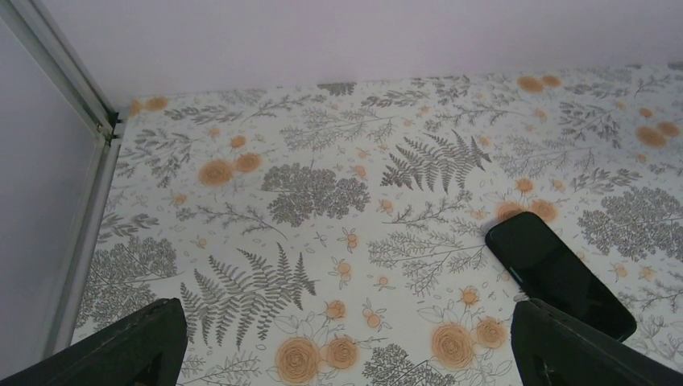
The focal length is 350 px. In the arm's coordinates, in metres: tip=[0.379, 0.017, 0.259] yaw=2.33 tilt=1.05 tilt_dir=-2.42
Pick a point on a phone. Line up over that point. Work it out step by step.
Phone: at (541, 263)
Going straight down, the gripper lands: below the picture
Gap right in the picture ~ 0.220 m
Gap up in the picture ~ 0.122 m
Picture right, in the arm's axes = (cos(yaw), sin(yaw)) = (cos(2.33), sin(2.33)) = (-0.688, 0.725)
Picture up, in the arm's axes = (-sin(yaw), cos(yaw)) = (-0.725, -0.688)
Move = gap right * picture right + gap up * picture up = 0.220 * (-0.688, 0.725) + 0.122 * (-0.725, -0.688) = (-0.240, 0.076) m
Target = tip + move = (0.379, 0.017) + (-0.240, 0.076) = (0.139, 0.093) m
Distance to move = sqrt((-0.240)**2 + 0.076**2) = 0.252 m
Lined up before the move (within 0.02 m)? 0.252 >= 0.02, so no
